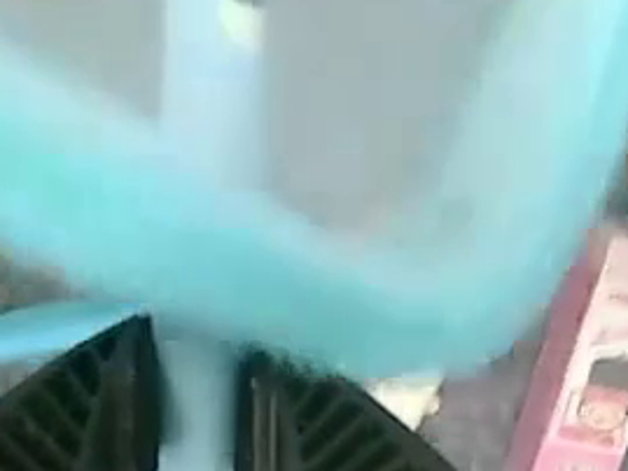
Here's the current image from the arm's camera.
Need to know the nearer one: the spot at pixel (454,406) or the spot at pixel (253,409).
the spot at pixel (253,409)

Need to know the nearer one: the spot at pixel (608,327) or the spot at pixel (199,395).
the spot at pixel (199,395)

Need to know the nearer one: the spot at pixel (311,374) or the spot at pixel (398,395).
the spot at pixel (311,374)

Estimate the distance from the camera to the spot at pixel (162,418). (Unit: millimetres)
roughly 129 millimetres

